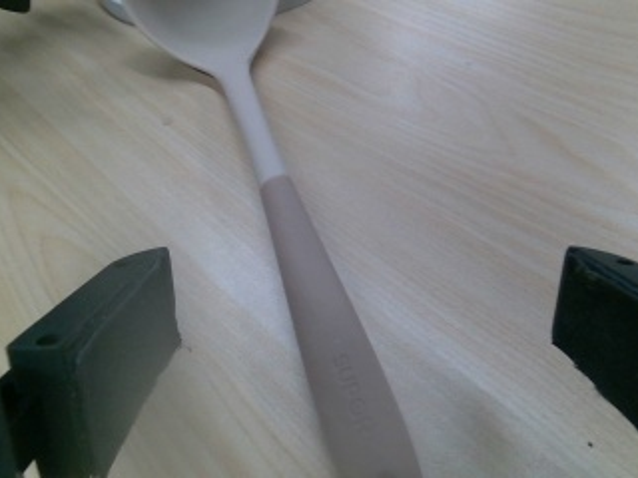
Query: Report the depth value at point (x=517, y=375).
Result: ~13.8 centimeters
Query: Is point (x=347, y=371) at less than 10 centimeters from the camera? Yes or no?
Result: no
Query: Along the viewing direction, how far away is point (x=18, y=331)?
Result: ~16.9 centimeters
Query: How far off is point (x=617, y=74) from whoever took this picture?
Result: ~20.8 centimeters
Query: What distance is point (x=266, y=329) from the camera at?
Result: ~15.7 centimeters
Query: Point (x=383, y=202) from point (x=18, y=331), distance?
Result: ~15.3 centimeters
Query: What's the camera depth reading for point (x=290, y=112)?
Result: ~22.0 centimeters
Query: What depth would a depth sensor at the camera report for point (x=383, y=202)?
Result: ~18.2 centimeters
